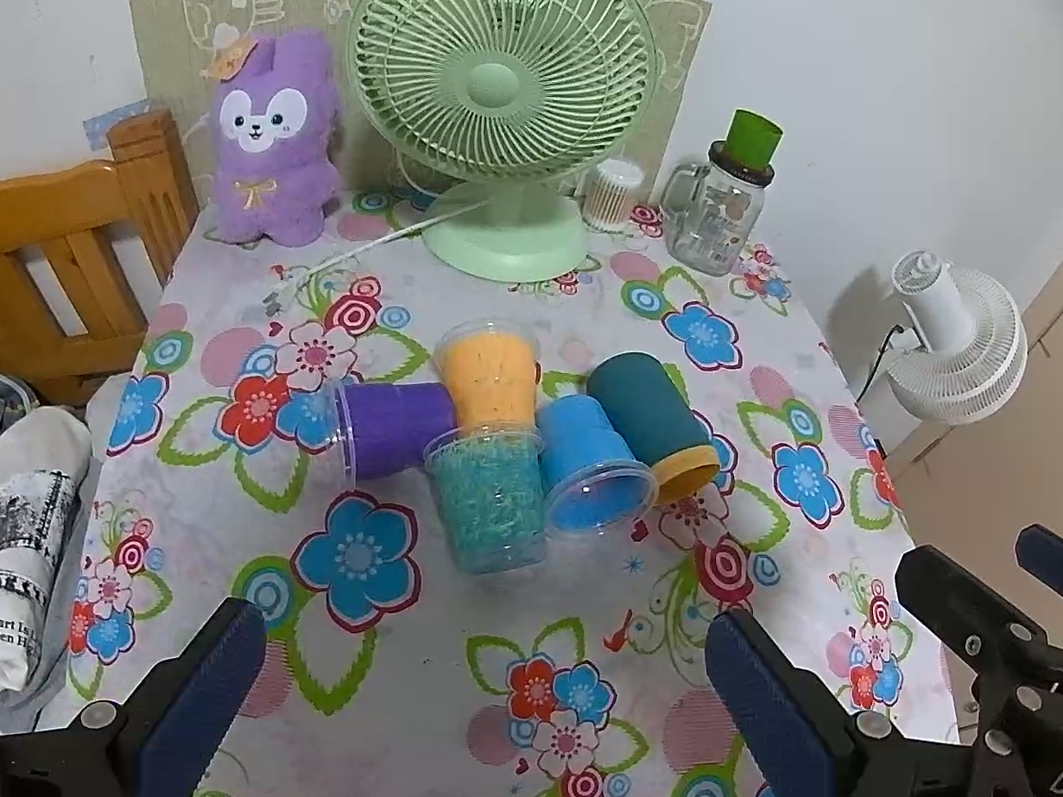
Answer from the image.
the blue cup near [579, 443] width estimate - 6.0 cm
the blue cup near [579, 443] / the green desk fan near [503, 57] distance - 25.8 cm
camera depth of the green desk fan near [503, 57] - 26.9 cm
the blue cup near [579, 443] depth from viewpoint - 33.3 cm
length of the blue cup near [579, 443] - 9.5 cm
